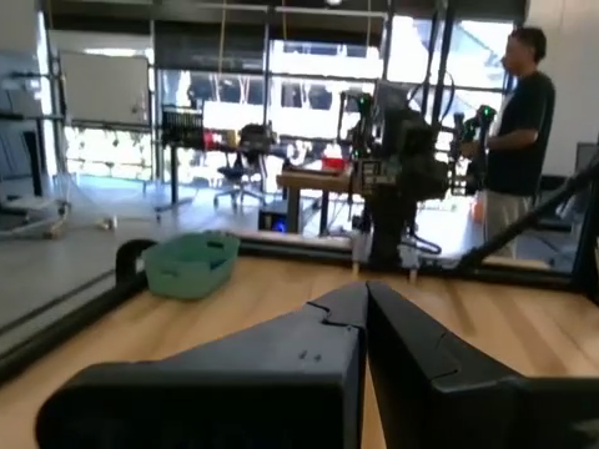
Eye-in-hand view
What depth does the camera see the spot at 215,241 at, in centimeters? 72.7 centimeters.
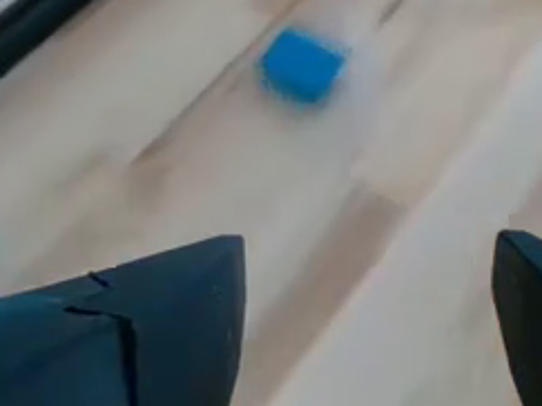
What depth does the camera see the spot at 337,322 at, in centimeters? 33.7 centimeters.
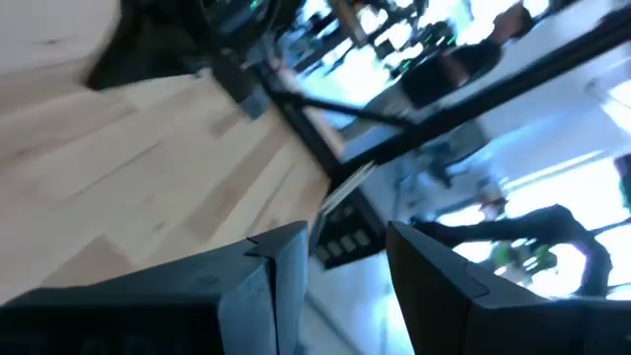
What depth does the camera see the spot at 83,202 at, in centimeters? 30.8 centimeters.
